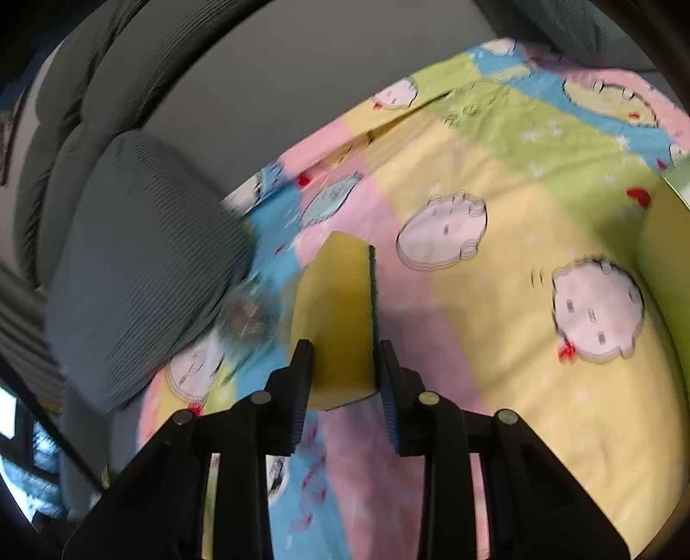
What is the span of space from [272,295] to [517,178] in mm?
258

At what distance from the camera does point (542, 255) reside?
0.140m

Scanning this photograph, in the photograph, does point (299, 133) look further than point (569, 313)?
Yes

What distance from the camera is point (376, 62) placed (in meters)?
0.300

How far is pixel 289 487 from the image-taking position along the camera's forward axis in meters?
0.163

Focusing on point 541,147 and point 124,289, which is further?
point 124,289

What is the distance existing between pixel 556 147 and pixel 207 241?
40.6 centimetres

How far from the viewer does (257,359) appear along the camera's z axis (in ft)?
0.853

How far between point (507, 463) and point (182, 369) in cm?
43.8

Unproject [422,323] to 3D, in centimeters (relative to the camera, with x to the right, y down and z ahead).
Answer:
(5.1, 2.9, 17.4)

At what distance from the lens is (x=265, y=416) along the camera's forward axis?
7.1 centimetres

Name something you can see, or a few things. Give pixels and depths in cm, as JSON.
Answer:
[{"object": "yellow sponge", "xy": [334, 319], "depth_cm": 11.8}]

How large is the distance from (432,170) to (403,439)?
247 mm

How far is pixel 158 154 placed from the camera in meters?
0.282

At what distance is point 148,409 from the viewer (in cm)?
33.0

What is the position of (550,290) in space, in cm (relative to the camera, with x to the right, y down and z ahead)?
(12.6, 0.6, 12.8)

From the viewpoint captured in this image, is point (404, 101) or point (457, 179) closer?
point (457, 179)

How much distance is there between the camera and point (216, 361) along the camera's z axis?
31.7 centimetres
